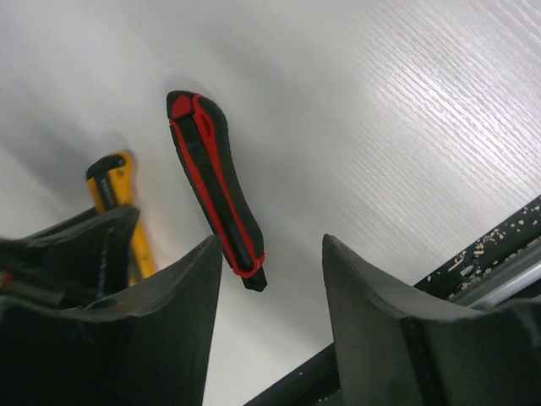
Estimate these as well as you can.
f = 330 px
How far apart are the surface at column 146, row 224 and the surface at column 236, row 211 in real space, point to point? Report lengths in mm. Number only.
Answer: 90
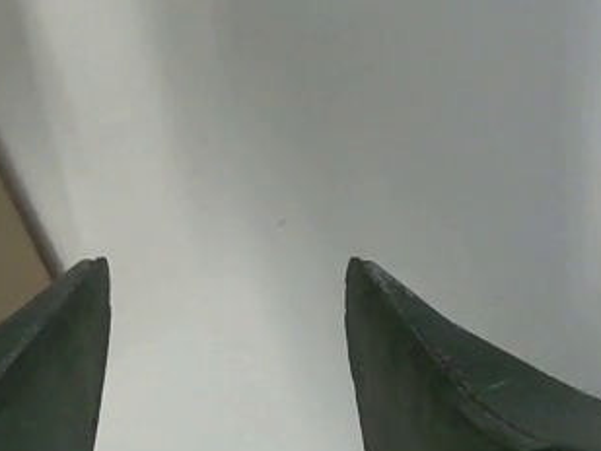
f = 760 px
How far apart are the surface at column 570, row 138 and the surface at column 489, row 102 in real space, point to point? Report lengths in mm. Number only.
Answer: 21
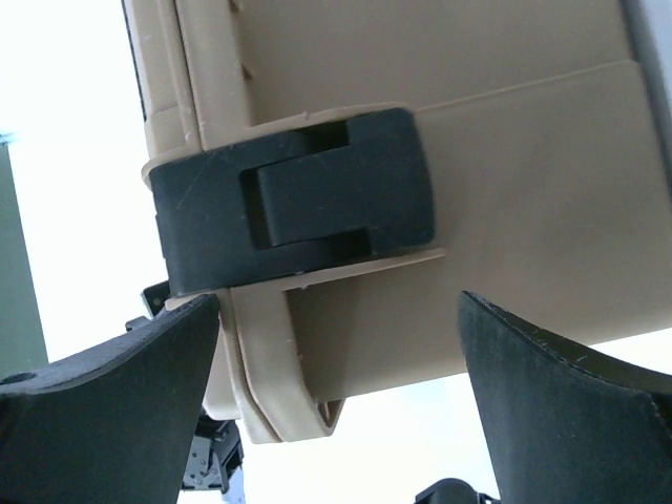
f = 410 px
How far apart are the surface at column 42, row 71 and the surface at column 491, row 226 in real space, point to point? Report lengths in mm. Number only.
Answer: 841
